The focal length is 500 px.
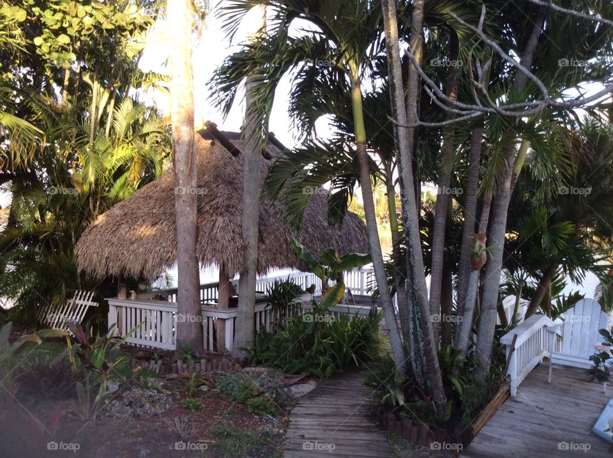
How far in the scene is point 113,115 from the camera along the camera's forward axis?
12594mm

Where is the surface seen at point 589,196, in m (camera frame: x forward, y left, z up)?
(7.06, -3.98, 0.46)

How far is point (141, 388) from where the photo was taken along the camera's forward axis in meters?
6.21

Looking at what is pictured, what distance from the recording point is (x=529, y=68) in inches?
230

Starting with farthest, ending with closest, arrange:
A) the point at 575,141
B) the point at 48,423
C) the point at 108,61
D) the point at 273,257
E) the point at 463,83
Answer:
1. the point at 108,61
2. the point at 273,257
3. the point at 575,141
4. the point at 463,83
5. the point at 48,423

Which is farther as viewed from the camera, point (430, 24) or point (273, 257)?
point (273, 257)

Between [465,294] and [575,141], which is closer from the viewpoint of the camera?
[465,294]

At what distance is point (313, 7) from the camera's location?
561 cm

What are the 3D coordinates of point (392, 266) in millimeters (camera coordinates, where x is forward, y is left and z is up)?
(6387, -1092, -471)

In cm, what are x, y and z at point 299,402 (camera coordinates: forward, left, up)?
(650, 10, -225)

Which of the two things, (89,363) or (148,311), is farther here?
(148,311)

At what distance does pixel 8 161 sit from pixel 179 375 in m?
6.58

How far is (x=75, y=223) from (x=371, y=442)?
29.4 ft

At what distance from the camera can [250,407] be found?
6.02 meters

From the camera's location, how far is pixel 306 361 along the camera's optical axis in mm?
7566

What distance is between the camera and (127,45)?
11688 millimetres

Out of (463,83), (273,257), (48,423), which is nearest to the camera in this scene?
(48,423)

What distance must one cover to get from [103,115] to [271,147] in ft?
15.2

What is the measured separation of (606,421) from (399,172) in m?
3.31

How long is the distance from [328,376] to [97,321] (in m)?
6.30

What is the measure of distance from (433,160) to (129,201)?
6315 mm

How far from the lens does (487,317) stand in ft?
19.4

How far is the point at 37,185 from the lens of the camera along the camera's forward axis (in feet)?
37.4
